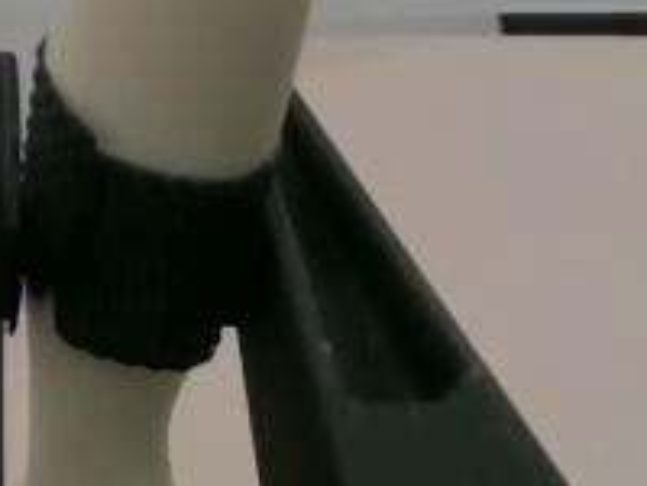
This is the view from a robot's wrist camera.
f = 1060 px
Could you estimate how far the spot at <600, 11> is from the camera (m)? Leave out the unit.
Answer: 1.837
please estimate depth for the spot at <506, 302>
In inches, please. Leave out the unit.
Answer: 27.5
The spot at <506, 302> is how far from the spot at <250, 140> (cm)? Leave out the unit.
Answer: 61.6
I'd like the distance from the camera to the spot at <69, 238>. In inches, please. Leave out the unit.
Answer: 3.7
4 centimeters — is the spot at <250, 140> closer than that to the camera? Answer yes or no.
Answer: no
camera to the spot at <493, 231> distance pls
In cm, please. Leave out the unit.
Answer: 76.8
